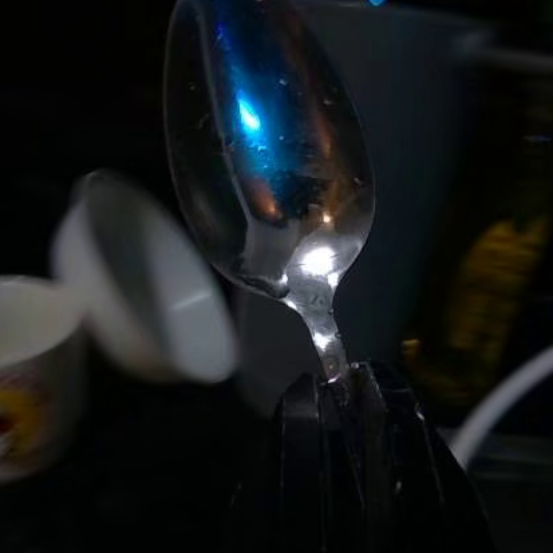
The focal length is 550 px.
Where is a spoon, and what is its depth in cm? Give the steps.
Location: (267, 153)
Edge pixels: (179, 198), (371, 174)
Apparent span = √((371 - 179)² + (198 - 174)²) = 193 px
True span ≈ 4.5 cm
Distance = focal length · true span / apparent span = 550 · 4.5 / 193 = 12.8 cm
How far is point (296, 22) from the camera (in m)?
0.12
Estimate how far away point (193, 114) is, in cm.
12.3
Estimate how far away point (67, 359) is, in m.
0.27
